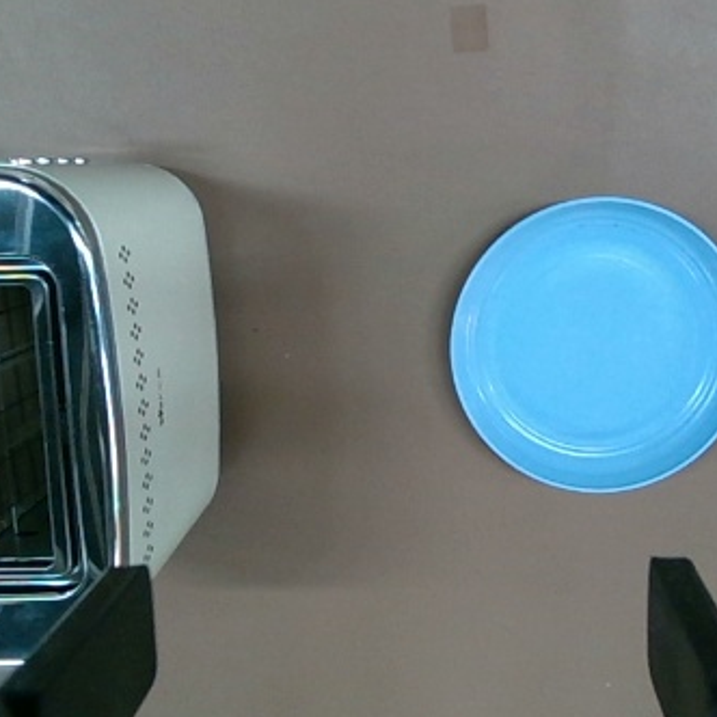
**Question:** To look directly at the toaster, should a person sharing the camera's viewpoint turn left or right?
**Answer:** left

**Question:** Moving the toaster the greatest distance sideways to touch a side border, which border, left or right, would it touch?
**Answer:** right

